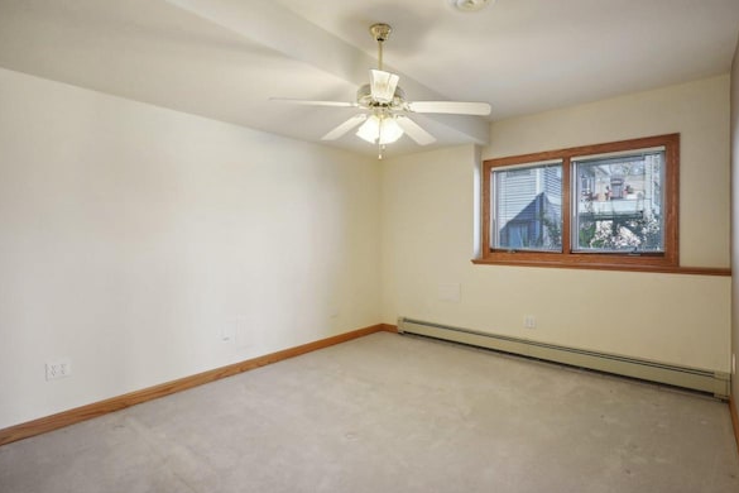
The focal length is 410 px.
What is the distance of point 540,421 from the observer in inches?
101

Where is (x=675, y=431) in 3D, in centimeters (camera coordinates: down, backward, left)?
(112, -240, -185)

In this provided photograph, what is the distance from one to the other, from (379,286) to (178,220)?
2.58 meters

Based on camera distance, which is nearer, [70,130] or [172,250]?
[70,130]

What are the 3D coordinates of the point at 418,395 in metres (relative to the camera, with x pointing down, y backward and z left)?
(1.11, -3.02, -0.37)

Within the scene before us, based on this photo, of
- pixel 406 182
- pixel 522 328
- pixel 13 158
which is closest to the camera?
pixel 13 158

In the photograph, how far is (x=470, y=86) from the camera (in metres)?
3.27

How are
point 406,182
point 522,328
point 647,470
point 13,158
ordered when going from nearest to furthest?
point 647,470
point 13,158
point 522,328
point 406,182

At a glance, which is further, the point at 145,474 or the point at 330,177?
the point at 330,177

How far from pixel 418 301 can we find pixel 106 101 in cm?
348

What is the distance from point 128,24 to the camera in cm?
192

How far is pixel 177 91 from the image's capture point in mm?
2777

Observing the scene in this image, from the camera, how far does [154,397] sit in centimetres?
303

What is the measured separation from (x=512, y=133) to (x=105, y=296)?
12.5 ft

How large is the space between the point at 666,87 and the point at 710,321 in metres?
1.86

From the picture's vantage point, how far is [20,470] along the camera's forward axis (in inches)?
83.5

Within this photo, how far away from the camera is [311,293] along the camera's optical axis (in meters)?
4.27

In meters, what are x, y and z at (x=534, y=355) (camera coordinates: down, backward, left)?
(1.04, -3.81, -1.58)

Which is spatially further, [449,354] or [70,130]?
[449,354]

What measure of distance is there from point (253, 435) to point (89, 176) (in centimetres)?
201

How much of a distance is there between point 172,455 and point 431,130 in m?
3.14

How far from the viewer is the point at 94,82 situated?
261cm

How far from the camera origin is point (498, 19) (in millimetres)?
2290
